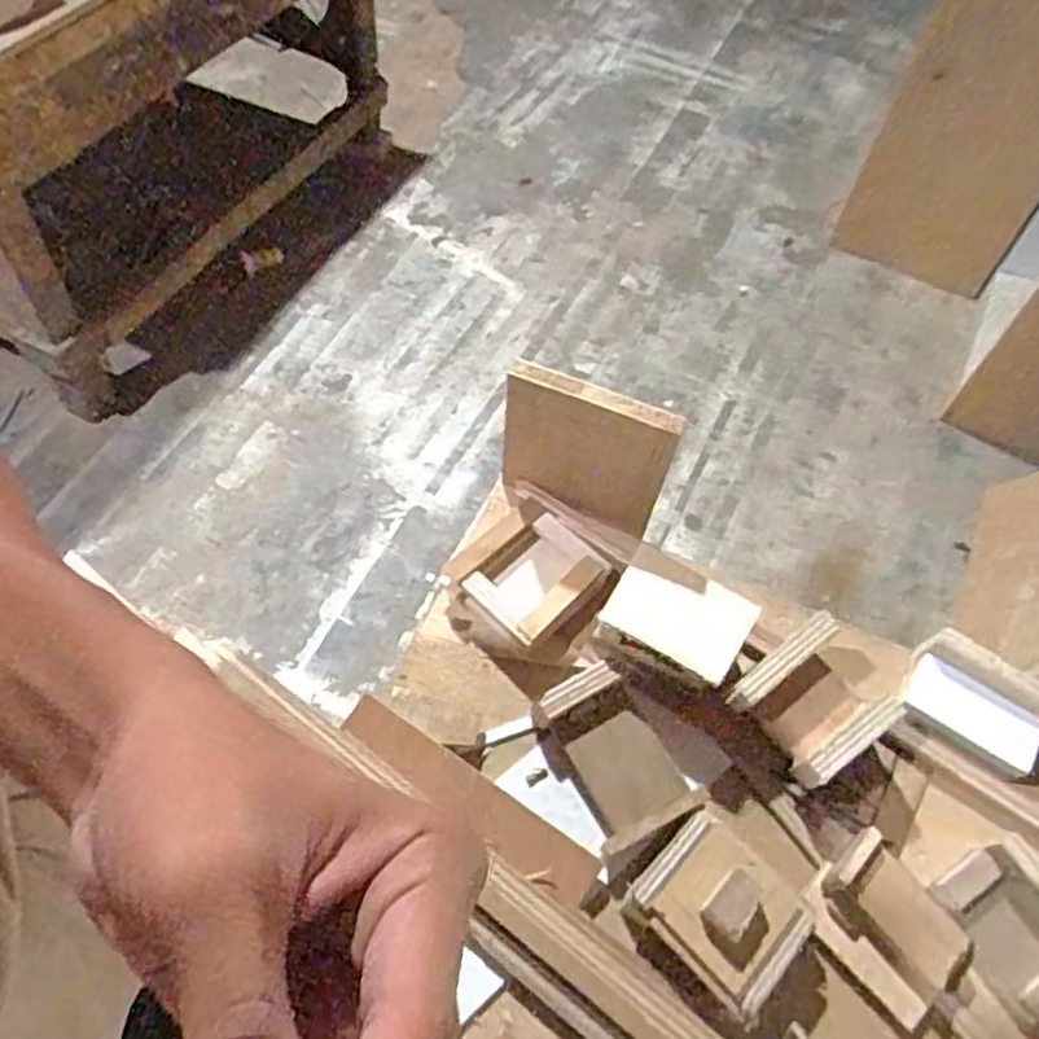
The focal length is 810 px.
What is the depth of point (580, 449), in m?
0.61
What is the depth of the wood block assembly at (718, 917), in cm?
51.7
